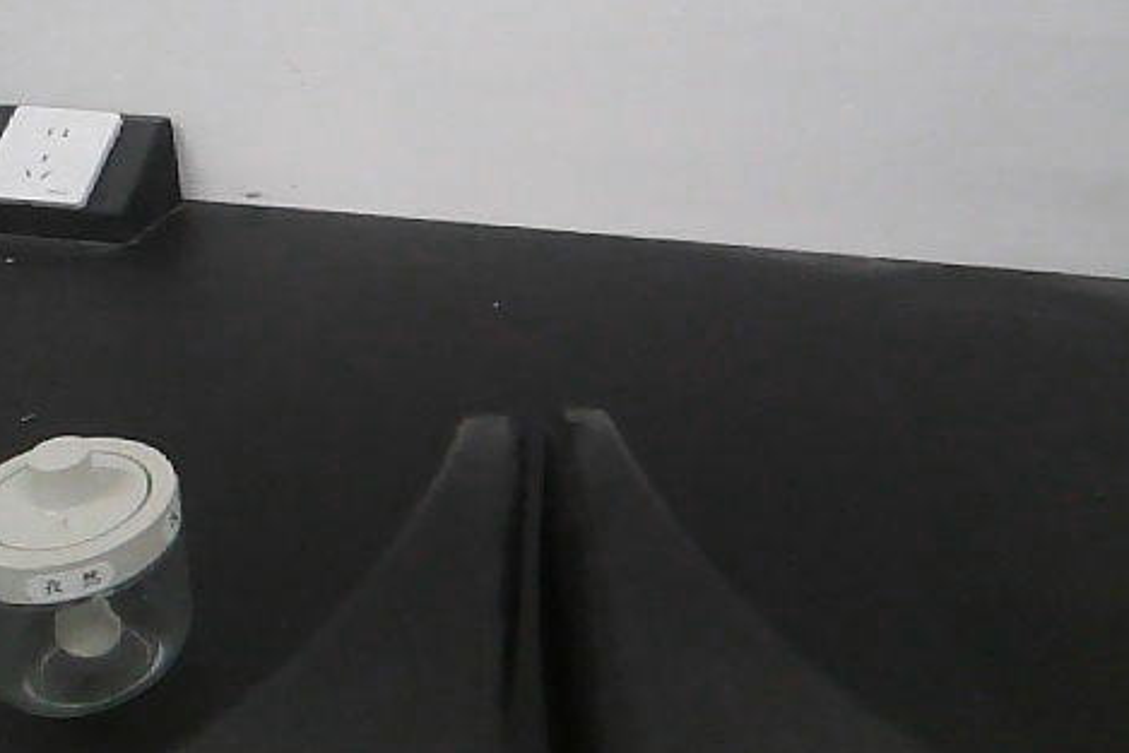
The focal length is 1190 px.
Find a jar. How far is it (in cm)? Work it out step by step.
Position in the image: (73, 571)
Opposite edges: (55, 436), (94, 713)
Size in the image = sqrt((94 - 55)**2 + (713 - 436)**2) = 280 px
Real size ~ 10.6 cm
Distance = focal length * real size / size in the image = 1190 * 10.6 / 280 = 45.0 cm
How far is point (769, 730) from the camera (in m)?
0.069
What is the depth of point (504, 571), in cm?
8.8
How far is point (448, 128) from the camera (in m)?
0.871
